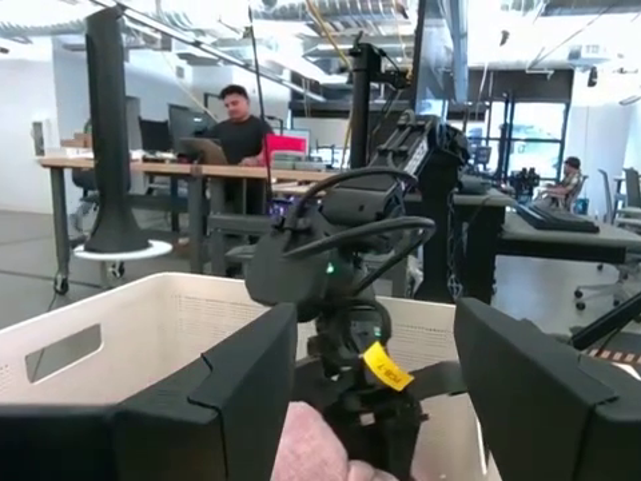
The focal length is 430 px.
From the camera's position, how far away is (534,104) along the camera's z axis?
462.1 centimetres

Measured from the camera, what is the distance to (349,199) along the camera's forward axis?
33.9 centimetres

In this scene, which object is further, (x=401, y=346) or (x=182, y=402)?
(x=401, y=346)

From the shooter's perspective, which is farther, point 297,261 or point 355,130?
point 355,130

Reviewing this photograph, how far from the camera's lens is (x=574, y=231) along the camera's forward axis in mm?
1119

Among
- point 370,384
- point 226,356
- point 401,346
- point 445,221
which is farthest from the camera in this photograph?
point 445,221

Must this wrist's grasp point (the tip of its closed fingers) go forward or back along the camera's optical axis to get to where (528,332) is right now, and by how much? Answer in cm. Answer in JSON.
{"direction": "back", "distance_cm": 2.7}

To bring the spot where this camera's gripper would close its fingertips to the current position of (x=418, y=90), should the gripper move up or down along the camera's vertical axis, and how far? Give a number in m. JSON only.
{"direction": "up", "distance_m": 0.351}

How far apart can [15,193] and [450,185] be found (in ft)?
19.59

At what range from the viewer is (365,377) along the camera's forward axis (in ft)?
0.99

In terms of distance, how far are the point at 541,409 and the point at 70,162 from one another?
3.18 meters

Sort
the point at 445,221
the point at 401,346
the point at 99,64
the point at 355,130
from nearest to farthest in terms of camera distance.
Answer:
1. the point at 401,346
2. the point at 445,221
3. the point at 355,130
4. the point at 99,64

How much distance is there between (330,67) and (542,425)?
5.19m

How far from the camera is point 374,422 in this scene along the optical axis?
11.72 inches

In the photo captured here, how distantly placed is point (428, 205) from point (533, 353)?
558mm

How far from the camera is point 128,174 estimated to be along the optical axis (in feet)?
6.33

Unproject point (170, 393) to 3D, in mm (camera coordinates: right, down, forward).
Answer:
(-21, 22, 62)

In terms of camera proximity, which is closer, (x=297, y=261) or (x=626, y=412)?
(x=626, y=412)

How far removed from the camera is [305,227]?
1.066 ft

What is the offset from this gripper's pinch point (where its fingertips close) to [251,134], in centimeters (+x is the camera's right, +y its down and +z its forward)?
(-47.2, -73.1, 282.9)

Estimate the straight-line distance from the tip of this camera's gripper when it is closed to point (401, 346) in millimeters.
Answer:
314

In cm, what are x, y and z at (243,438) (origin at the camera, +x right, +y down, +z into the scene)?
(-1.2, 3.0, 6.6)

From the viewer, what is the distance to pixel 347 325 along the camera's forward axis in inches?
12.71

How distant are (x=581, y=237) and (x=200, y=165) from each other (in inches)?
84.53

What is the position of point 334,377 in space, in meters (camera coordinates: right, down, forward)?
(0.010, 0.095, 0.299)

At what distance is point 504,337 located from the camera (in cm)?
7.9

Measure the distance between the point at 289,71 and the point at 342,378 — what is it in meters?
5.01
